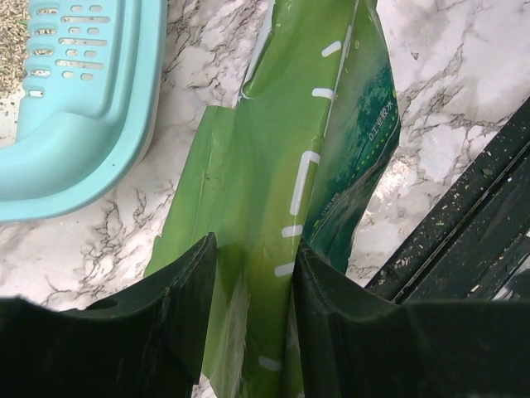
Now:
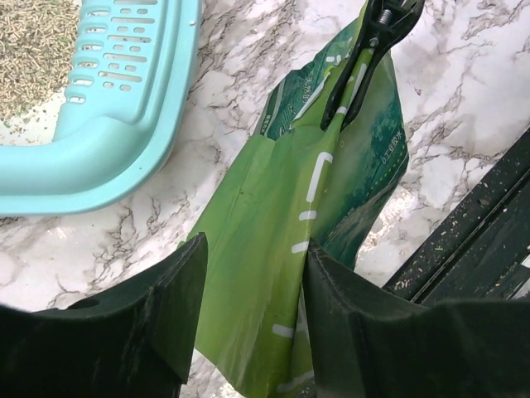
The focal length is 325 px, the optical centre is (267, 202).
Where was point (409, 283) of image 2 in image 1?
[409, 261]
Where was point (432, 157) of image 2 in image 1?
[431, 128]
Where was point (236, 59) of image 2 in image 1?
[214, 31]
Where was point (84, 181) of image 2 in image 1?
[53, 183]
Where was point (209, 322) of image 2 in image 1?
hidden
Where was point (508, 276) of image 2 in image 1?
[513, 248]
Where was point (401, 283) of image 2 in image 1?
[401, 261]
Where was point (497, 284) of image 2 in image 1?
[500, 258]
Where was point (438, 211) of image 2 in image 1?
[439, 185]
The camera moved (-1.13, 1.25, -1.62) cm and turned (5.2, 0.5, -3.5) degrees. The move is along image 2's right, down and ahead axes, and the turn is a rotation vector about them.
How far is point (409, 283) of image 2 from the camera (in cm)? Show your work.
In image 1: (409, 261)
Lens distortion: small
With the camera's turn undone = (409, 261) rotated by (-5.2, -0.5, 3.5) degrees = (404, 300)
Parallax in y = 300 - 283 = 17 px
Pixels from centre = 300 - 202 = 98 px
Depth = (focal length * move down - pixels from centre * move ahead) / parallax = (325 * 1.25 - 98 * (-1.62)) / 17 = (406.25 - (-158.76)) / 17 = 565.01 / 17 = 33.2 cm
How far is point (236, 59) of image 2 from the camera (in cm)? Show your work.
In image 1: (214, 31)
Lens distortion: small
With the camera's turn undone = (214, 31) rotated by (-5.2, -0.5, 3.5) degrees = (223, 64)
Parallax in x = 223 - 236 = -13 px
Pixels from centre = 223 - 267 = -44 px
Depth = (focal length * move right - pixels from centre * move ahead) / parallax = (325 * (-1.13) - (-44) * (-1.62)) / (-13) = (-367.25 - 71.28) / (-13) = -438.53 / (-13) = 33.7 cm
